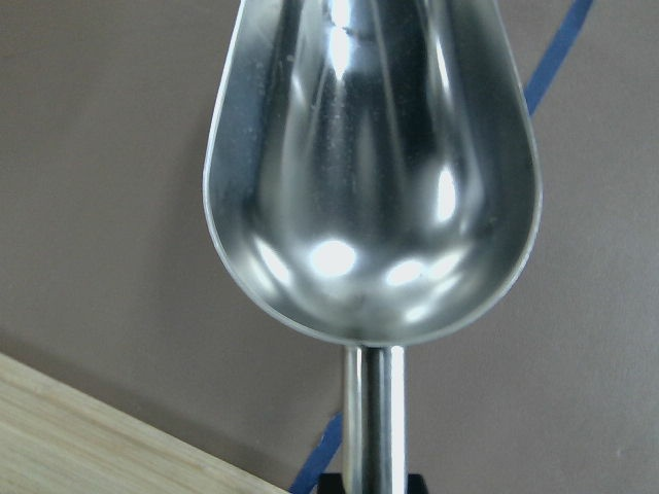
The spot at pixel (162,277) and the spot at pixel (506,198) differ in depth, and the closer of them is the spot at pixel (506,198).
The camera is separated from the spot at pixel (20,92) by 23.1 centimetres.
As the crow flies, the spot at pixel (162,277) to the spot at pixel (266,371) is 6.7 centimetres.
